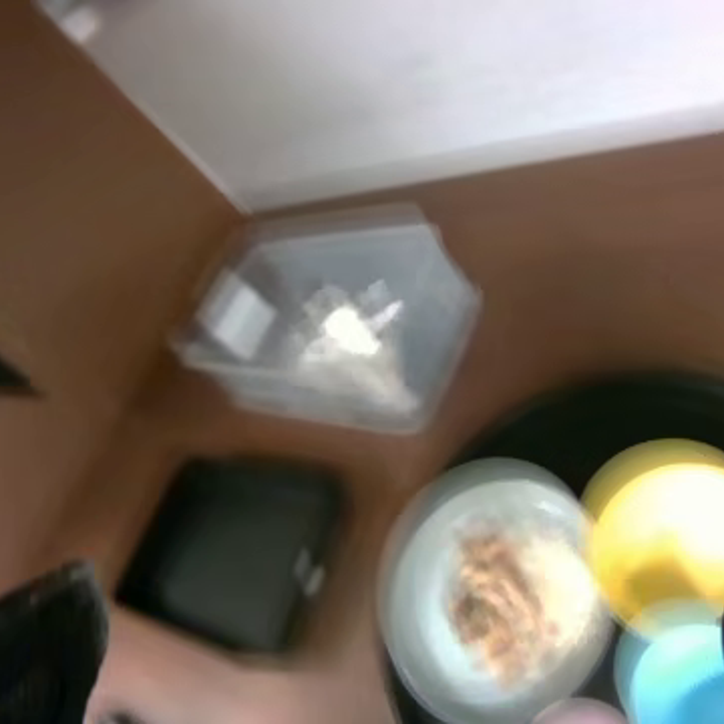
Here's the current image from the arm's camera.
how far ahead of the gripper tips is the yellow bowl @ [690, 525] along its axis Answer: 0.294 m
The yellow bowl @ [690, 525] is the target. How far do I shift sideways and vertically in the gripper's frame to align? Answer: 0.193 m right, 0.222 m down
